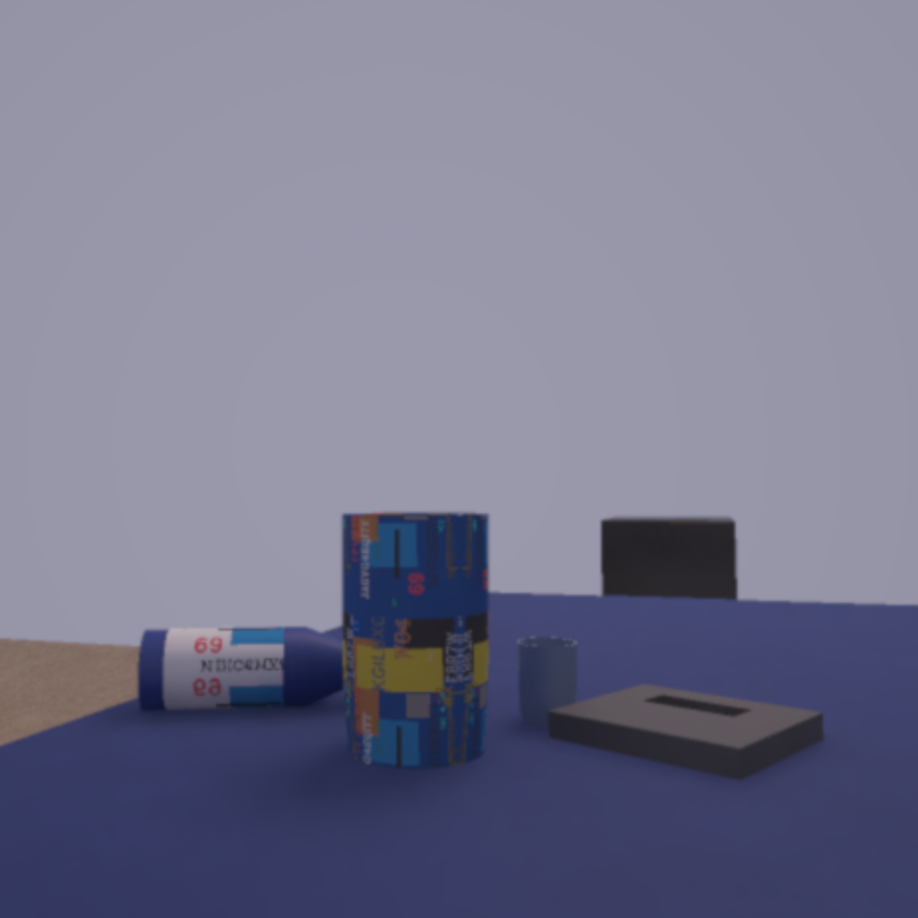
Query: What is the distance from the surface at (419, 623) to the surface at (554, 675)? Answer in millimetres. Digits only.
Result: 121
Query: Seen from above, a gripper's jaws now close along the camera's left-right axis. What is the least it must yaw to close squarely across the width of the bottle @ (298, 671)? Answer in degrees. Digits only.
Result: 80
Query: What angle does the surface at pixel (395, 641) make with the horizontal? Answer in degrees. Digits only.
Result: 89
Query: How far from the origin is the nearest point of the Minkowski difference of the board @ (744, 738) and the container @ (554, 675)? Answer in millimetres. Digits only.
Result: 7
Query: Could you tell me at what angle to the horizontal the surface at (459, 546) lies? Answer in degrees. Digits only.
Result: 90
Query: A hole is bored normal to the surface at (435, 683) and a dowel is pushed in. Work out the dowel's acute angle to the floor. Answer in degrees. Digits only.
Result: 2
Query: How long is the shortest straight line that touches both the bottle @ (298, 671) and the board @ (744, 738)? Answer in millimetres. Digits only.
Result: 119
